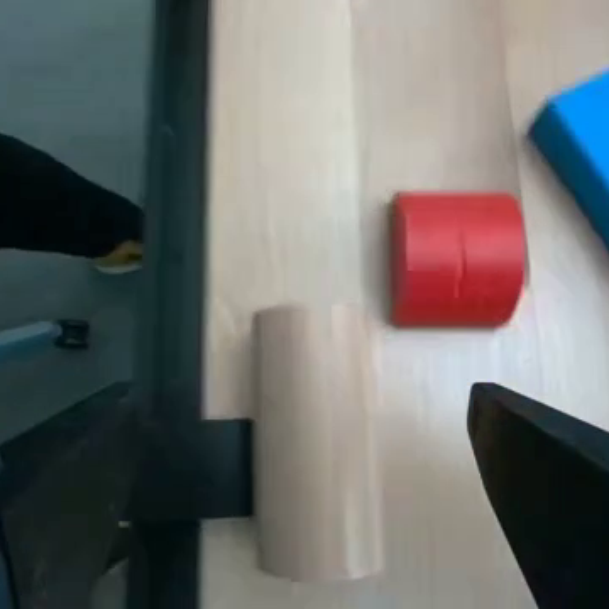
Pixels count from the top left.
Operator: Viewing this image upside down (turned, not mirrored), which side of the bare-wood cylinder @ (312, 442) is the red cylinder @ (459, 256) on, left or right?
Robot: left
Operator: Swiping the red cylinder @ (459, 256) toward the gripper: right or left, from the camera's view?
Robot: left
